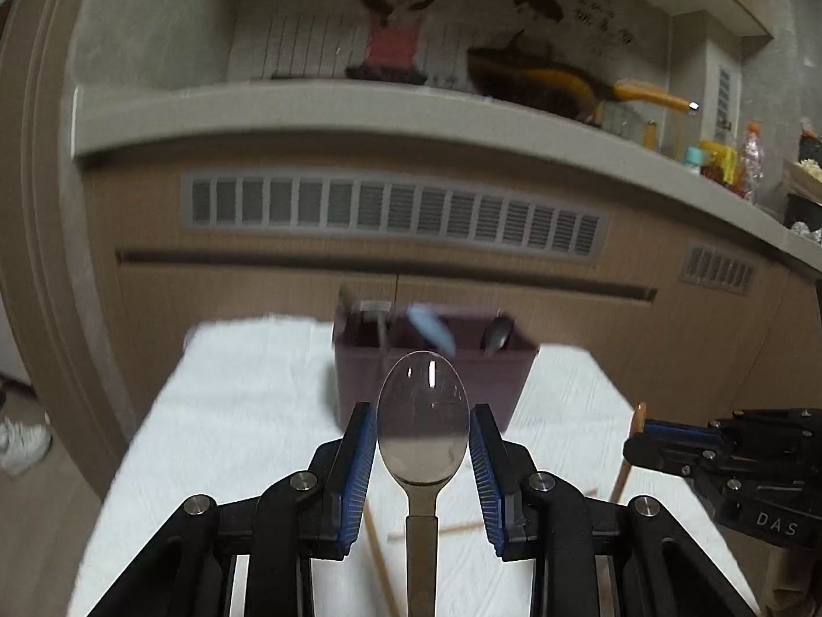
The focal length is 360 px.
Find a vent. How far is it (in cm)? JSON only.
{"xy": [396, 214], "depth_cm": 42.8}
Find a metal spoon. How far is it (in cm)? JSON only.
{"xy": [423, 447], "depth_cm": 10.9}
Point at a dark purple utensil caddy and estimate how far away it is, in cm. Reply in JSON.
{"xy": [360, 372], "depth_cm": 29.7}
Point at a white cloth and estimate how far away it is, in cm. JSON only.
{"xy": [244, 419], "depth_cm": 32.8}
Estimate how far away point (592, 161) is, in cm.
39.4
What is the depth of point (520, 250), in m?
0.468
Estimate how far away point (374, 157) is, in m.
0.394
